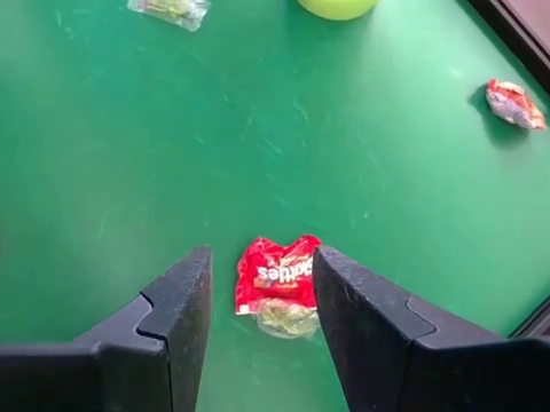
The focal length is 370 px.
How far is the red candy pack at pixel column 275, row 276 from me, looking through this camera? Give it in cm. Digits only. 33.1
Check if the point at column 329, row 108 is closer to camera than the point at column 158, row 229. no
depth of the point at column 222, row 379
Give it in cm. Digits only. 31.6
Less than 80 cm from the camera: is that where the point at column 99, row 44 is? yes
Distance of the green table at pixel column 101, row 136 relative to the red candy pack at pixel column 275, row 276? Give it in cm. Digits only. 20.6
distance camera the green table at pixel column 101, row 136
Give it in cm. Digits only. 33.5
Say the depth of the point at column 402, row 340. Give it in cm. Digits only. 6.4
